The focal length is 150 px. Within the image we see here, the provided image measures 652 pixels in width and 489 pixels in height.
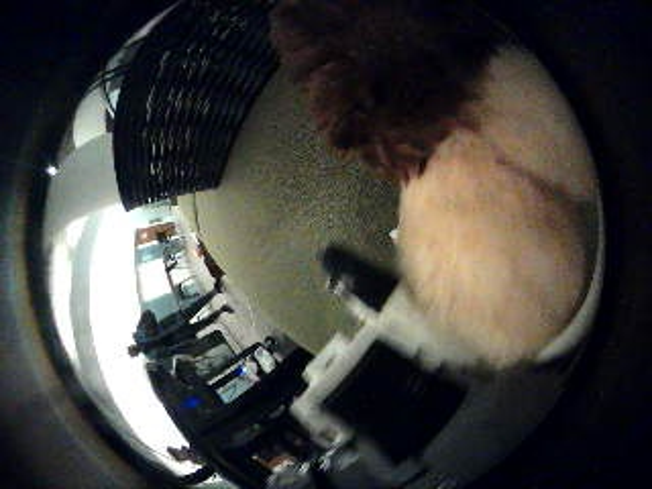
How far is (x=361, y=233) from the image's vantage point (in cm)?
10.4

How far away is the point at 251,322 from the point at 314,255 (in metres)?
1.921

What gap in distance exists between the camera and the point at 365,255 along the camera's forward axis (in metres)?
0.107

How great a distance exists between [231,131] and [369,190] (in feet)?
0.564

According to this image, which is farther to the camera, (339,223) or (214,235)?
(214,235)

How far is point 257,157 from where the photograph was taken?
0.145m

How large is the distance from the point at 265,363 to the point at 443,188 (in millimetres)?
1449

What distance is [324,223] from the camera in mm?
120

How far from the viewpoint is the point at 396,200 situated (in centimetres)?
8.5

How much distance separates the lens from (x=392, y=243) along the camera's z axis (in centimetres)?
9.4

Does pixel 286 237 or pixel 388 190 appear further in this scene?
pixel 286 237

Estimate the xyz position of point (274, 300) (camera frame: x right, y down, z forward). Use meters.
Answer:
(-0.069, 0.085, 0.202)

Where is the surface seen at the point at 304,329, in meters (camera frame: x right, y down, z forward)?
(-0.024, 0.115, 0.182)

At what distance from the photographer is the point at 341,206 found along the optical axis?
0.108 m

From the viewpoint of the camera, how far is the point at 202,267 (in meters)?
2.788

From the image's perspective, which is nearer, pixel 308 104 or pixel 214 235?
pixel 308 104

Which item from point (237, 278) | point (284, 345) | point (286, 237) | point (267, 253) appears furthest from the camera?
point (284, 345)

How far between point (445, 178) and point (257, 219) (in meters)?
0.177

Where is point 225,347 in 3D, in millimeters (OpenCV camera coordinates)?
(-2666, 2909, 3144)

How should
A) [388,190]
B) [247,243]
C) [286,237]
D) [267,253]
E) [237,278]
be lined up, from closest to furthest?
[388,190] < [286,237] < [267,253] < [247,243] < [237,278]

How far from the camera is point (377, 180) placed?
0.088 m

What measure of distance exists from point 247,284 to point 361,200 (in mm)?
235

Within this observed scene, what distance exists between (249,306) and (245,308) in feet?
0.538
